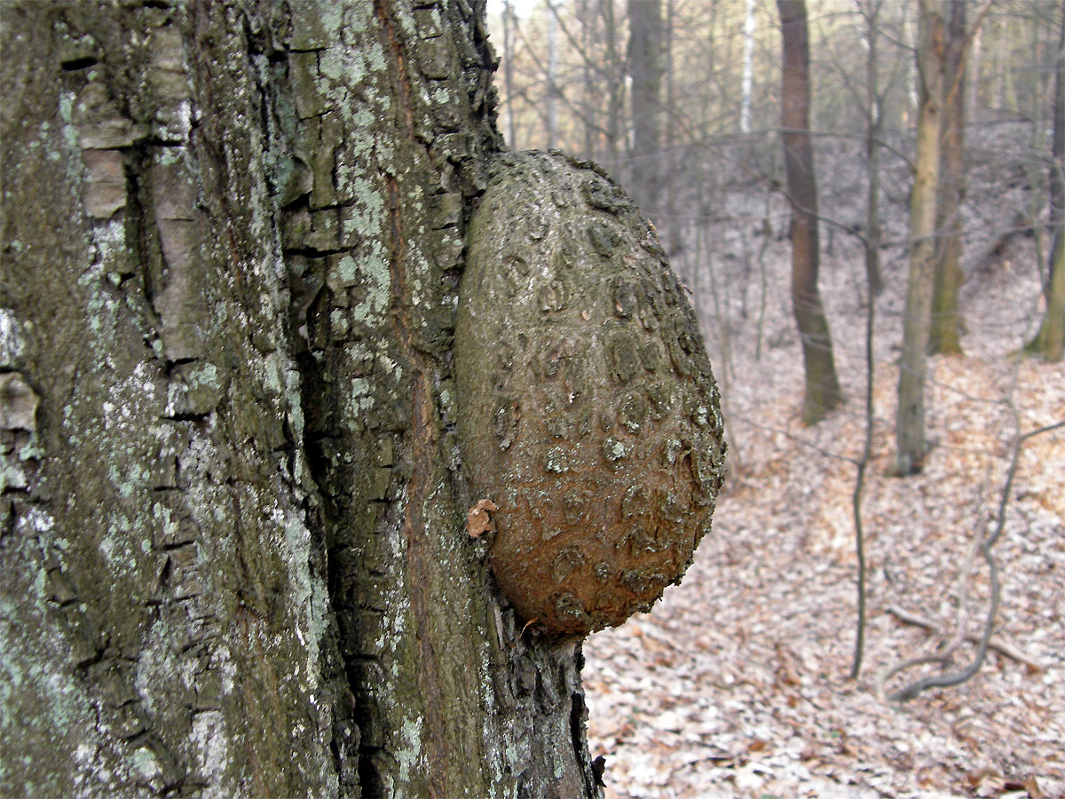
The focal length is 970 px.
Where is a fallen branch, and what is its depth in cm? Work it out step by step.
Pixel: (968, 637)
Edges: (885, 608), (1043, 666)
Span in pixels = sqrt((1043 - 885)**2 + (666 - 608)**2) = 168 px
True span ~ 75.0 cm
Distance = focal length * true span / span in pixels = 970 * 75.0 / 168 = 433.0 cm
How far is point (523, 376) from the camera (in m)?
1.527
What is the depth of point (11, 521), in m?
1.345
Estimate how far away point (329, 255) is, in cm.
154.6
